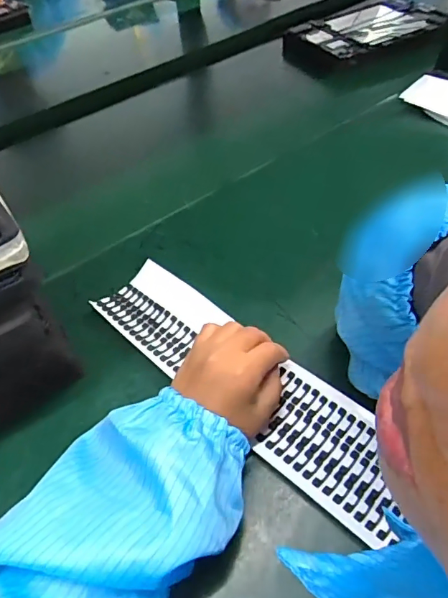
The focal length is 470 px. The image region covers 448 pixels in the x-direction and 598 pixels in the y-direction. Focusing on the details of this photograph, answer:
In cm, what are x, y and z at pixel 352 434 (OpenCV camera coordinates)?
(9.1, 9.7, 33.2)

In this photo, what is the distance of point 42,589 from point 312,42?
806 mm

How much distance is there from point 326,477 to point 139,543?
13.4cm

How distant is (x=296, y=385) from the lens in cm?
36.2

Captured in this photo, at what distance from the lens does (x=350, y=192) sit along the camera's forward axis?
0.56 meters

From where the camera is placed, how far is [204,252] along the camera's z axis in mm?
465

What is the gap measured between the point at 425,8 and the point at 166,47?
0.62 meters

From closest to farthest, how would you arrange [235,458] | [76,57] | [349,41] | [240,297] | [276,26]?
1. [235,458]
2. [240,297]
3. [349,41]
4. [276,26]
5. [76,57]

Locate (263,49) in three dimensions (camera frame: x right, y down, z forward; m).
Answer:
(0.066, -0.419, 0.782)

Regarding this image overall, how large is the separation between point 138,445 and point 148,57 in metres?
1.12

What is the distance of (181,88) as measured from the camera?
73.2 cm

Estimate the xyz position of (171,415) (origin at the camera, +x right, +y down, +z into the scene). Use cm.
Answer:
(-3.3, 7.3, 29.5)

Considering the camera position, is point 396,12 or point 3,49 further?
point 3,49

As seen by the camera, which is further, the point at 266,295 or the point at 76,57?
the point at 76,57

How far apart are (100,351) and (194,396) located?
0.13 metres

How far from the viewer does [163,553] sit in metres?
0.23

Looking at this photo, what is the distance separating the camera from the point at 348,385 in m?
0.35

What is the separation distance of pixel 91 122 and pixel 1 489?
52.0 cm

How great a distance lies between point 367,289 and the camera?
0.25 metres

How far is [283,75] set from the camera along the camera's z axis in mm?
725

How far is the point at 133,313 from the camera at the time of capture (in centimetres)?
42.0

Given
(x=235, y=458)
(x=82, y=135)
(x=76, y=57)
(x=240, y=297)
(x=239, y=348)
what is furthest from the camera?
(x=76, y=57)
